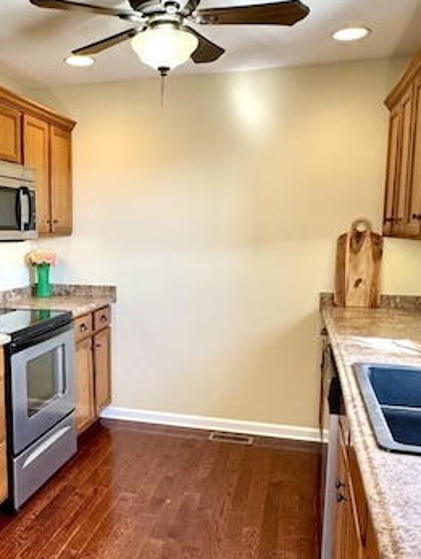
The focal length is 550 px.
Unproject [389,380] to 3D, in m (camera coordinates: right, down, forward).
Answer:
(0.61, 0.37, 2.06)

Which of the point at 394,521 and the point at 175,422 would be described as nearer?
the point at 394,521

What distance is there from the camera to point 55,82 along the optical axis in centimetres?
377

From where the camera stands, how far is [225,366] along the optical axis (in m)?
3.87

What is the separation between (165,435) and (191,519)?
111cm

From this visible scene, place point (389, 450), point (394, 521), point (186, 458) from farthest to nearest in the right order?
point (186, 458)
point (389, 450)
point (394, 521)

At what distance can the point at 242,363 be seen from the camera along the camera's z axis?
3.85m

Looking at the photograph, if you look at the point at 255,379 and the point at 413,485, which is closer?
the point at 413,485

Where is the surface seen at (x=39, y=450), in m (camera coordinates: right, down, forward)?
(-0.93, 0.92, 2.76)

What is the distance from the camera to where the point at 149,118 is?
3.85 m

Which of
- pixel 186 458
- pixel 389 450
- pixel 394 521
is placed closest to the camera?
pixel 394 521

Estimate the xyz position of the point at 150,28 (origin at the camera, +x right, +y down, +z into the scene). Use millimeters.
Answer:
(-266, -1021, 2283)

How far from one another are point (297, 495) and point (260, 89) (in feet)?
8.21

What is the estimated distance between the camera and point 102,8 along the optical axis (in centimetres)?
209

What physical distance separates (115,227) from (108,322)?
2.30 feet

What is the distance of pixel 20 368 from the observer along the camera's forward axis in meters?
2.54

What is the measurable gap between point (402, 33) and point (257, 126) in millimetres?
963

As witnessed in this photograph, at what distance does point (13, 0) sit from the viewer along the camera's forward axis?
7.79ft

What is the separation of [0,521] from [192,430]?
1.62 m

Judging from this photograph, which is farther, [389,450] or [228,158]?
[228,158]

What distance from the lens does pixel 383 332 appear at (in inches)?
111

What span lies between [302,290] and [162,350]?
1.05m

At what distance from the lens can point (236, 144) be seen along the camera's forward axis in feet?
12.4
